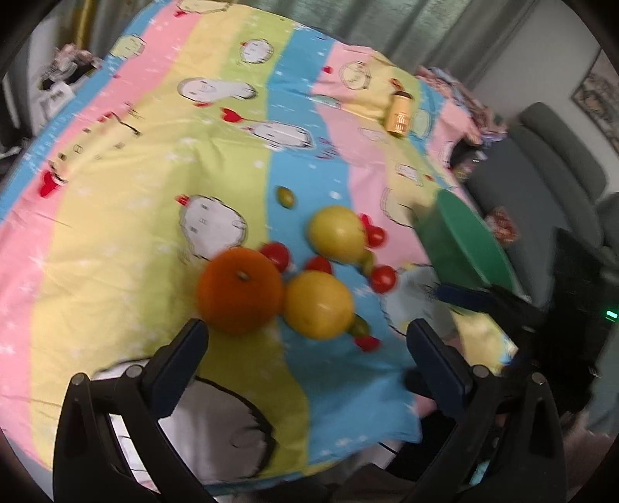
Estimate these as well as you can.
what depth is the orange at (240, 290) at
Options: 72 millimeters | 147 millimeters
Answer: 147 millimeters
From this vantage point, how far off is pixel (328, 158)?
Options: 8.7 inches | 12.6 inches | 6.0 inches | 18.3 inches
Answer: 12.6 inches
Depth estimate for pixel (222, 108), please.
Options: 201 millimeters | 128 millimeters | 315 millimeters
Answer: 315 millimeters
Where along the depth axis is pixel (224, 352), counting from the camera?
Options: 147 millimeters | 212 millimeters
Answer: 147 millimeters
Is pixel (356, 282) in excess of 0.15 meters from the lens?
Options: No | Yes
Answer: Yes
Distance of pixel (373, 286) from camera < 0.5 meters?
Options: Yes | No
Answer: Yes
